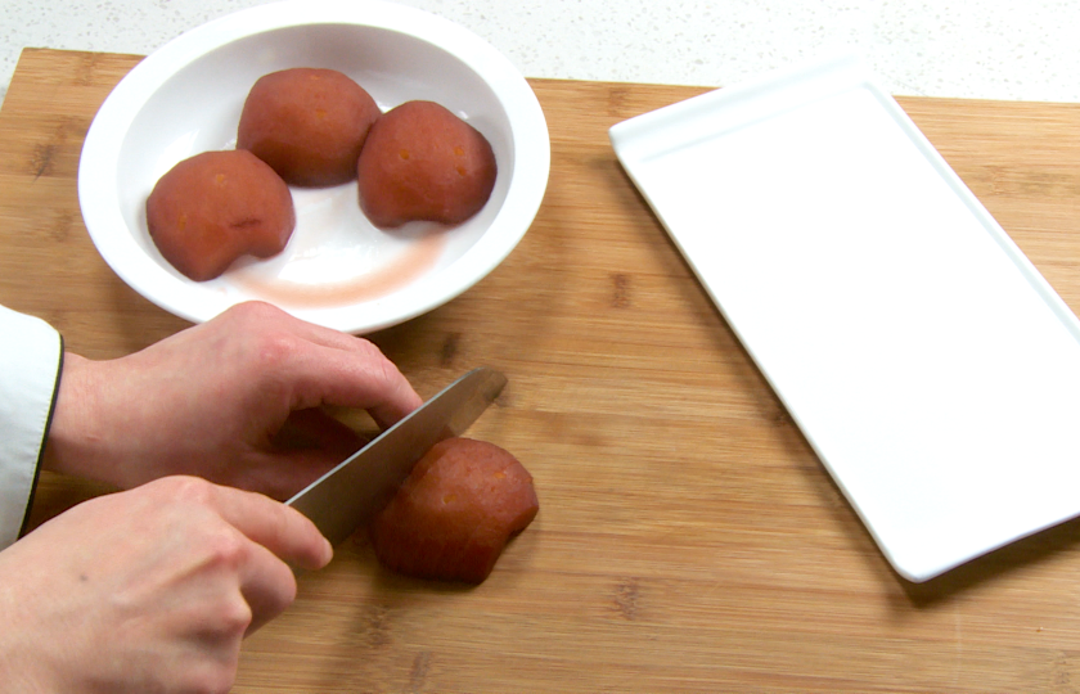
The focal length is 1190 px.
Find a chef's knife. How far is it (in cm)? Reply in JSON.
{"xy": [392, 456], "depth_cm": 57.7}
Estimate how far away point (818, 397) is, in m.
0.64
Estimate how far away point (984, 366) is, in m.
0.64
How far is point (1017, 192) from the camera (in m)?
0.71
